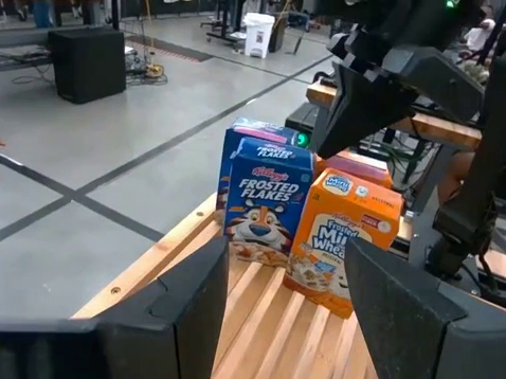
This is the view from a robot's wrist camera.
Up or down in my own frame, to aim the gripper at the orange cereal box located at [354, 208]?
down
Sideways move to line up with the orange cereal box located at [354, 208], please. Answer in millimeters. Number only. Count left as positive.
-64
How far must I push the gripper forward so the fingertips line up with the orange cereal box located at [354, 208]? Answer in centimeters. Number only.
15.7
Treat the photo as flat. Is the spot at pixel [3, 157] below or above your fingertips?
above
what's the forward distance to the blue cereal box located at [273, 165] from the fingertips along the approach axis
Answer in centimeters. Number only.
20.3
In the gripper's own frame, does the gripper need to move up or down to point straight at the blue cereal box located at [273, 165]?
down
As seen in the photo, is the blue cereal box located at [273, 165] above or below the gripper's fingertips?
above
